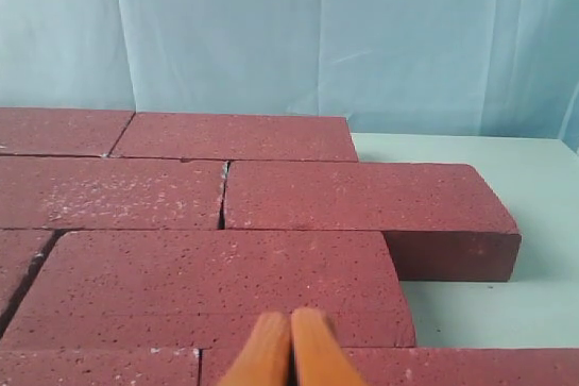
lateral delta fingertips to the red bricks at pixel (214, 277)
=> Left by 2.1 in
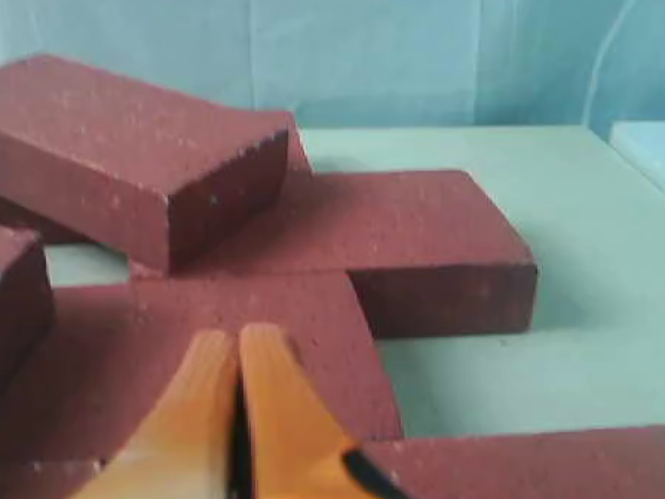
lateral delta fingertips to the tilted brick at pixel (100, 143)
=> Left by 3.2 in
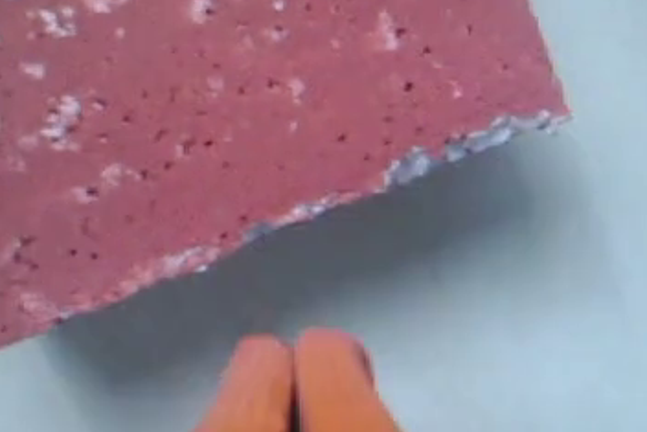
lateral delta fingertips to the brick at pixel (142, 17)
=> Left by 1.0 in
